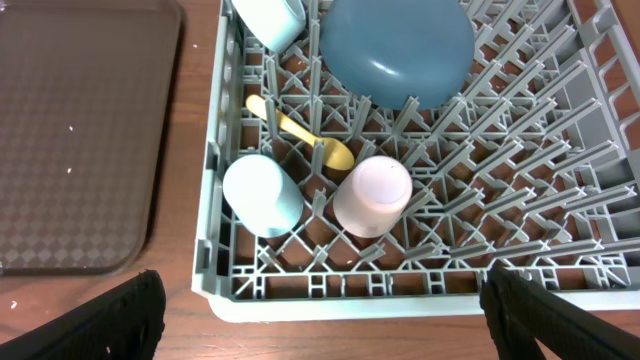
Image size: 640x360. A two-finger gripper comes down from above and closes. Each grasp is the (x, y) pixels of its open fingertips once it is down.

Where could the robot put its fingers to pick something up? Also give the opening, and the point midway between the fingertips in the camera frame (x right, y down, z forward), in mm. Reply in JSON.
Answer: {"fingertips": [[516, 67], [537, 84]], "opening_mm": 34, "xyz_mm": [275, -134, 421]}

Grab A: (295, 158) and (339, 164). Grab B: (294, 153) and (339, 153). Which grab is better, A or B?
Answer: B

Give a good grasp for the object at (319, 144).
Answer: [[306, 159], [327, 159]]

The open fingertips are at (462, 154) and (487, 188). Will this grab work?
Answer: No

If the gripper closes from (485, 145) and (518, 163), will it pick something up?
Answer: Yes

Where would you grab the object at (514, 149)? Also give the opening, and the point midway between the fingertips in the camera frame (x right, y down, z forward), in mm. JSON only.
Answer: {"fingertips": [[491, 140], [511, 170]], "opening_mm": 45, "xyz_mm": [236, -30, 412]}

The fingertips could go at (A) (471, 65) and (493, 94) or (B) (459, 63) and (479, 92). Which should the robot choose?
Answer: A

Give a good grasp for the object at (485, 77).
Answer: [[470, 71], [493, 88]]

